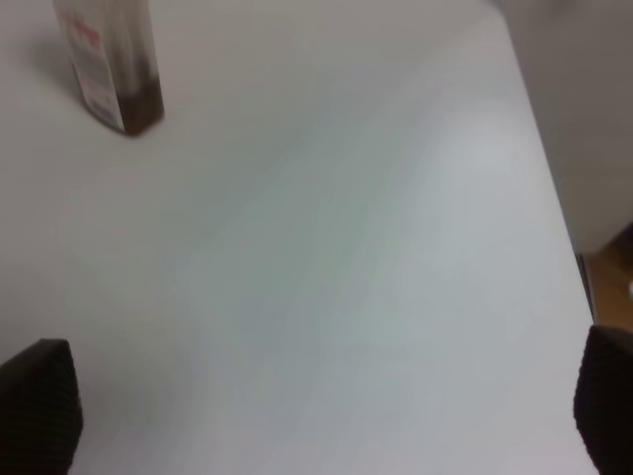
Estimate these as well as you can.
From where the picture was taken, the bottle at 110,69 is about 41 cm away.
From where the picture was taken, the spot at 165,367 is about 36 cm away.
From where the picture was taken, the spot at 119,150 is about 46 cm away.
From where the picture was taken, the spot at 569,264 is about 44 cm away.
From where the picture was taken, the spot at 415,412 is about 36 cm away.
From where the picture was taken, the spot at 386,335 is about 39 cm away.
